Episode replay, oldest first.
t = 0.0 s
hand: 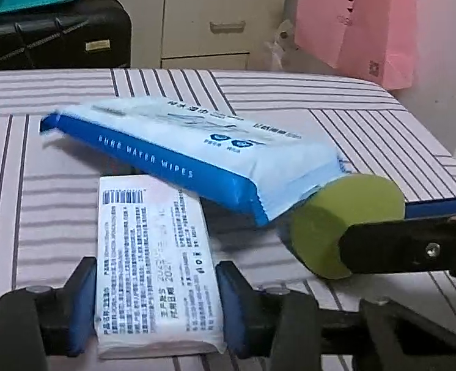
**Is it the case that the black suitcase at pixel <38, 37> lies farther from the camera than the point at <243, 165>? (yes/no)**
Yes.

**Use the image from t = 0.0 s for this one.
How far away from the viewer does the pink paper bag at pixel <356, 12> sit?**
82.4 cm.

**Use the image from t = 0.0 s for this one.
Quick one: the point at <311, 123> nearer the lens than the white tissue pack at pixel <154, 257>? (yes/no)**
No.

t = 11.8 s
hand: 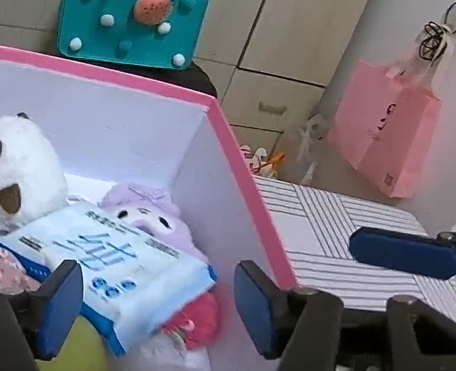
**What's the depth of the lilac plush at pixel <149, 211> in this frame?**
34.1 cm.

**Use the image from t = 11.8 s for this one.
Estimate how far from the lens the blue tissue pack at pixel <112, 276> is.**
24.4 cm.

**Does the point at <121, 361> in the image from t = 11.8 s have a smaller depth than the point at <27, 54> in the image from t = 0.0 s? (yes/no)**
Yes.

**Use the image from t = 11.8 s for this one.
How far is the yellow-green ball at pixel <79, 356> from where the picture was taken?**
20.4 cm.

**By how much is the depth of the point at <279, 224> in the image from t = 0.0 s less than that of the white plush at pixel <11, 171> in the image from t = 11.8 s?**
6.5 cm.

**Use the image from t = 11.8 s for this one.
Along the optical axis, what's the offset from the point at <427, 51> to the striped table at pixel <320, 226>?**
-54.7 cm.

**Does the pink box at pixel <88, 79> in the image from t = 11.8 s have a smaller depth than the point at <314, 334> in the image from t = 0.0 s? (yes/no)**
No.

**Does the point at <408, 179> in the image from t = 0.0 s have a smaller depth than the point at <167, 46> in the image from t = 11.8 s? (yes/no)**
Yes.

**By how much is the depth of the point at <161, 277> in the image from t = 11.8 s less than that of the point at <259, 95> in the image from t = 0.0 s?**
6.1 cm.

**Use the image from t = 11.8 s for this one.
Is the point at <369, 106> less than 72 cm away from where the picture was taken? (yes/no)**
No.

